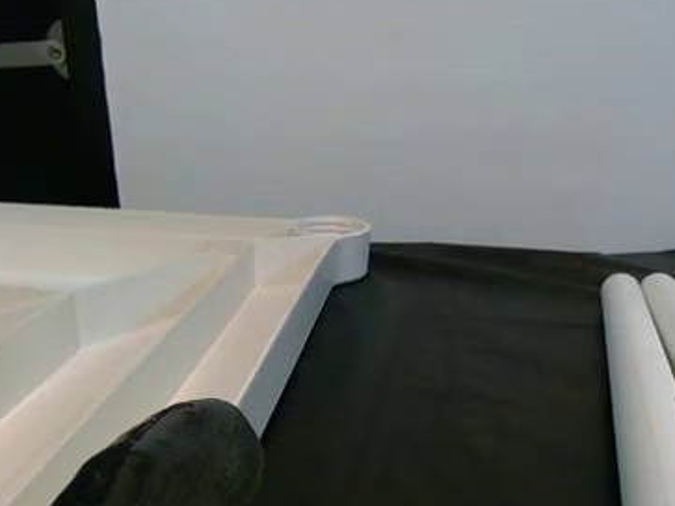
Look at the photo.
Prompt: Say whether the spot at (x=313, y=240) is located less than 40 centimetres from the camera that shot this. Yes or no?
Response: No.

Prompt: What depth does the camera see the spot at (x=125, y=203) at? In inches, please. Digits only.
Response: 28.9

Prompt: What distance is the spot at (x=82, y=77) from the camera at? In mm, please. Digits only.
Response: 711

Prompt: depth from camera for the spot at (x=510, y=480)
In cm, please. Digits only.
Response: 32.2

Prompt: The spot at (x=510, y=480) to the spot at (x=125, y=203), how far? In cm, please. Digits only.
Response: 51.6

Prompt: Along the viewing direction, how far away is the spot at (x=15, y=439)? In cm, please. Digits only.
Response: 30.9

